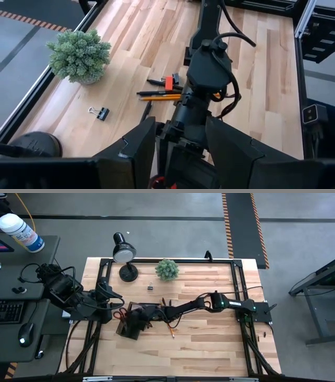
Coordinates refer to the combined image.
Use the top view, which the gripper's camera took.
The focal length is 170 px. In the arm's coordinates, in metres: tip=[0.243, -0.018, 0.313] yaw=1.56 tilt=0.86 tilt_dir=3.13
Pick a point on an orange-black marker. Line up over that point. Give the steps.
Orange-black marker: pixel (169, 83)
Where the gripper would land: (172, 172)
Error right in the image ≈ -0.007 m
Error up in the image ≈ 0.233 m
Image right, in the arm's axes = (cos(yaw), sin(yaw)) = (cos(1.56), sin(1.56)) = (0.011, 1.000)
Image up, in the arm's axes = (-sin(yaw), cos(yaw)) = (-1.000, 0.011)
Move = error right × image right + error up × image up = -0.007 × (0.011, 1.000) + 0.233 × (-1.000, 0.011) = (-0.233, -0.004) m
Goal = tip + move = (0.243, -0.018) + (-0.233, -0.004) = (0.010, -0.022) m
Distance to move = √((-0.233)² + (-0.004)²) = 0.233 m
Lined up before moving (within 0.02 m)? 0.233 ≥ 0.02, so no
